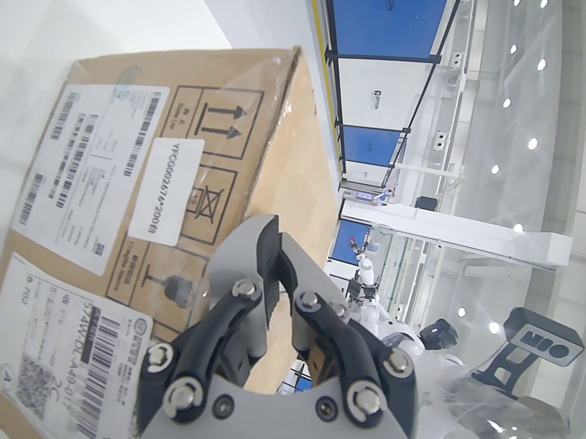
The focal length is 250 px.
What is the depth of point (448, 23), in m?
1.892
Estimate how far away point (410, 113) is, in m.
3.053
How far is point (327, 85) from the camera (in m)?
2.857
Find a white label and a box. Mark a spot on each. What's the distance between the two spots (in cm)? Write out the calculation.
White label: at (100, 132), depth ≈ 13.2 cm
Box: at (157, 152), depth ≈ 11.8 cm
Gap in the image plane ≈ 4.3 cm
Depth gap = 13.2 − 11.8 = 1.4 cm
Distance = √(gap in the image plane² + depth gap²) = √(4.3² + 1.4²) = 4.5 cm
